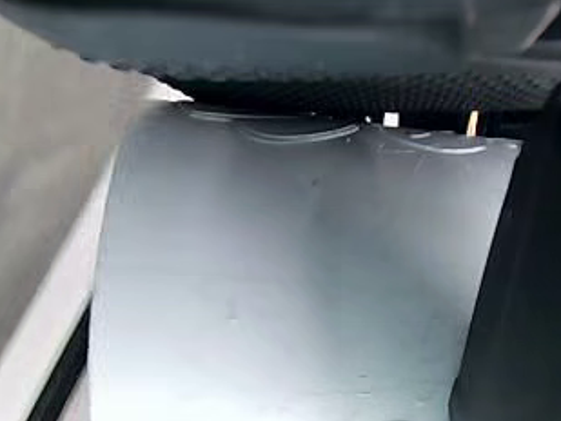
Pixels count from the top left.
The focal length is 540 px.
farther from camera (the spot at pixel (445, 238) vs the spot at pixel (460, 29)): the spot at pixel (445, 238)
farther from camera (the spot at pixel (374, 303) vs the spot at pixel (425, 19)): the spot at pixel (374, 303)
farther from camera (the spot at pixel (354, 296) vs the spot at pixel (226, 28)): the spot at pixel (354, 296)
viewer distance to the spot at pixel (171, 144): 3 inches
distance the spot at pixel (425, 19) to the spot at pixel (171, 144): 2 inches
